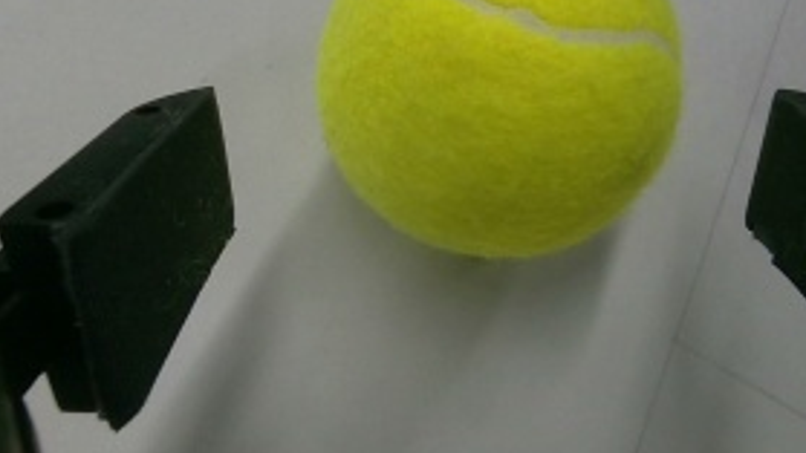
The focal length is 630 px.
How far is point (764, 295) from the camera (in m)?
0.151
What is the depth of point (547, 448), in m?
0.125
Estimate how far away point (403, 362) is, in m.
0.126
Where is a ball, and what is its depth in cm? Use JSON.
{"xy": [498, 73], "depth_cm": 8.7}
